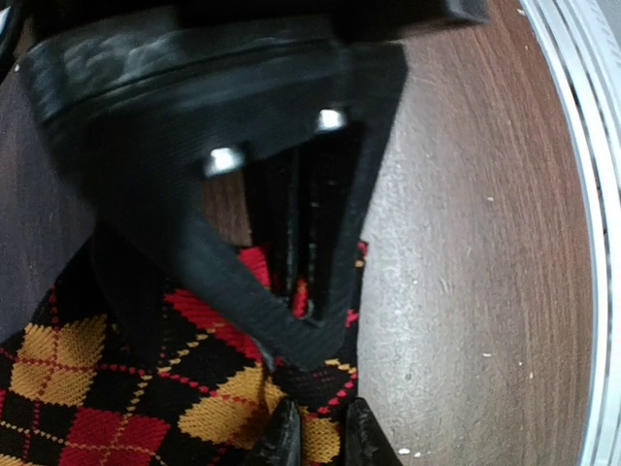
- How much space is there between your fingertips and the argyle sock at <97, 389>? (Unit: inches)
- about 2.9 inches
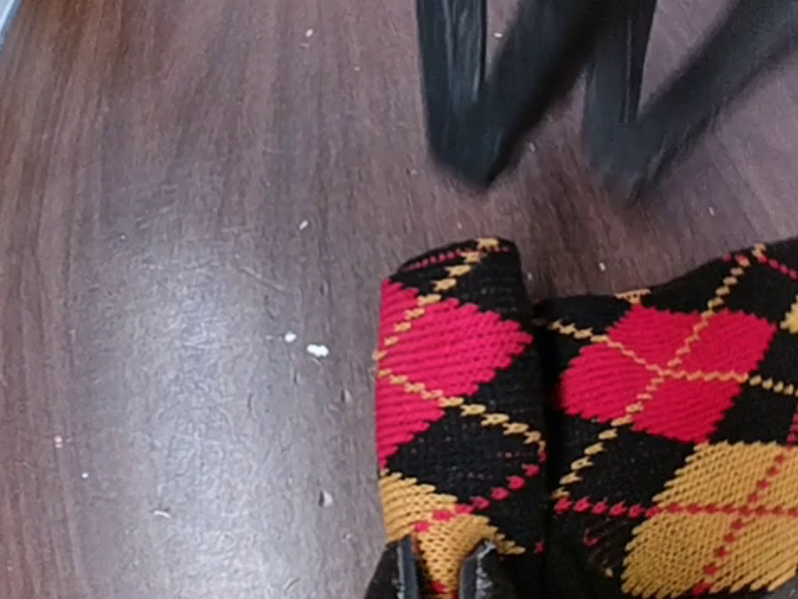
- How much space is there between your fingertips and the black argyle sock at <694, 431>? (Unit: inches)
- about 2.2 inches
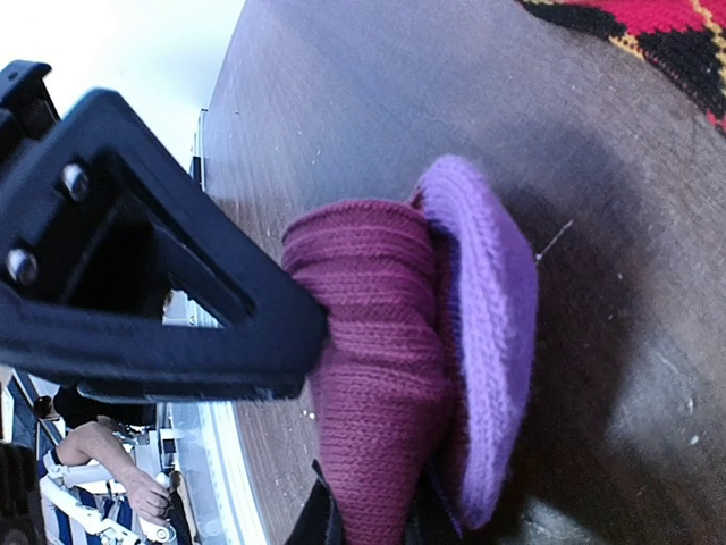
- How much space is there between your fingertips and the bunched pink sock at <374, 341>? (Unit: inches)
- about 1.7 inches
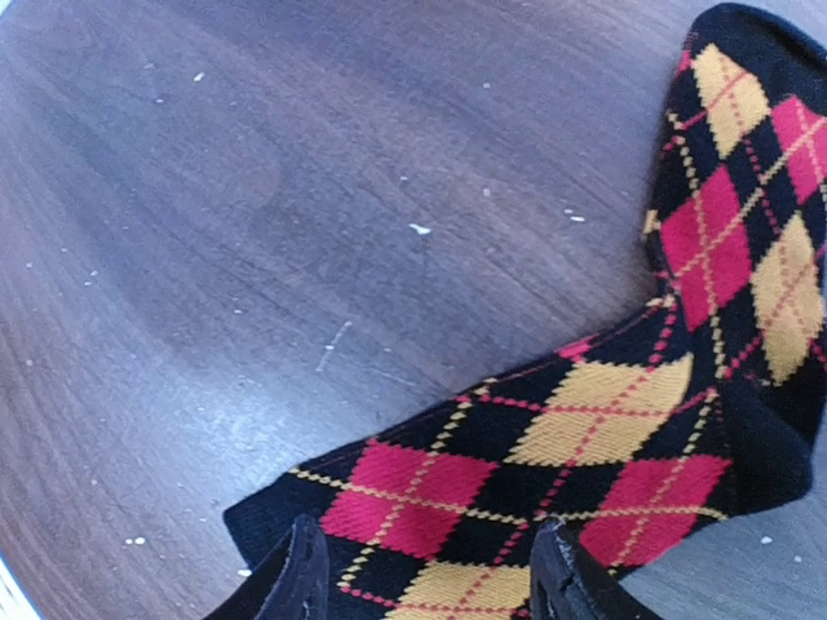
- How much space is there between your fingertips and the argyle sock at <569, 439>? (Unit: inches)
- about 1.9 inches
